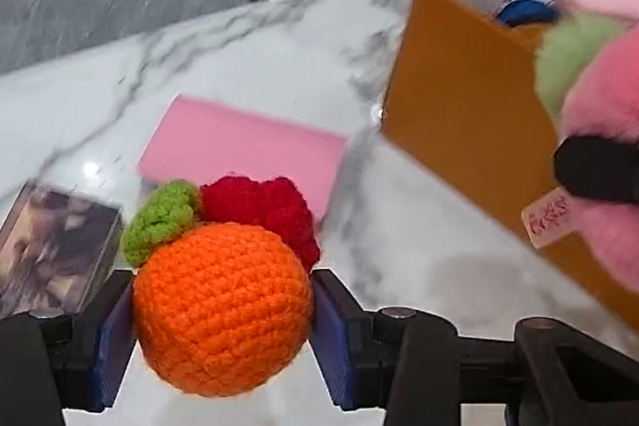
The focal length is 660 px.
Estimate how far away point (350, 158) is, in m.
0.375
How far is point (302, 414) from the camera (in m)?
0.284
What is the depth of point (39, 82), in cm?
41.3
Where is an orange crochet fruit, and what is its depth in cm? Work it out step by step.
Location: (221, 303)
Opposite edges: (143, 352), (301, 266)
Span in the image = sqrt((301 - 143)**2 + (352 - 266)**2) = 180 px
Actual span ~ 3.7 cm
Depth = focal length * actual span / span in the image = 660 * 3.7 / 180 = 13.6 cm
